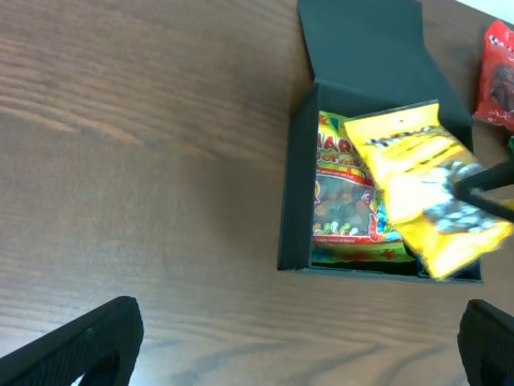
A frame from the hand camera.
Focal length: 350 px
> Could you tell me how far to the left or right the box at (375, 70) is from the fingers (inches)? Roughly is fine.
right 3 inches
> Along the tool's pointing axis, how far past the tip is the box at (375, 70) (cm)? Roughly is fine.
35 centimeters
